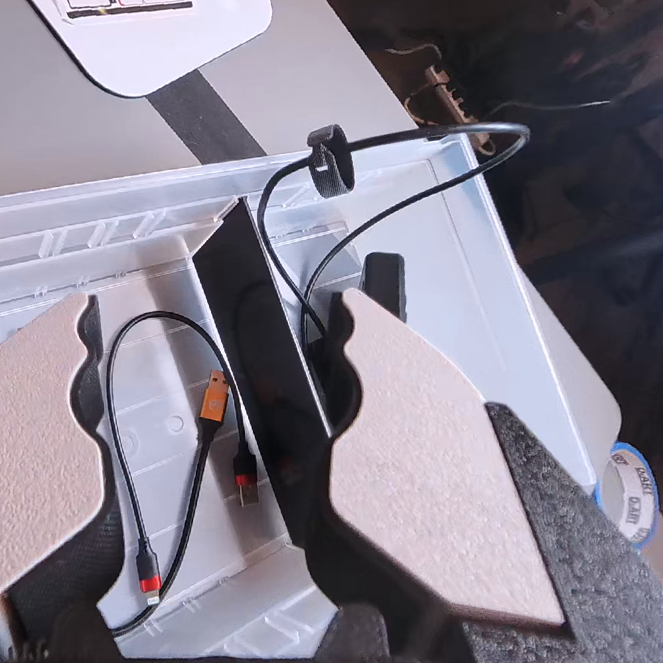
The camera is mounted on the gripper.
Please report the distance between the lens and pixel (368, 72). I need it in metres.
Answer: About 0.448 metres.
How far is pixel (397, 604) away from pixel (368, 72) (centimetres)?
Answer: It comes to 45.1 centimetres.
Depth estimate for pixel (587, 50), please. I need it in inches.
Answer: That's 67.1 inches.
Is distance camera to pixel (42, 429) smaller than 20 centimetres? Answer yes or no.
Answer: Yes
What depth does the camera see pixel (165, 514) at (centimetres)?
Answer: Its depth is about 28.0 centimetres.
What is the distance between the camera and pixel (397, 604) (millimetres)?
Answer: Pixel (397, 604) sits about 69 millimetres away.
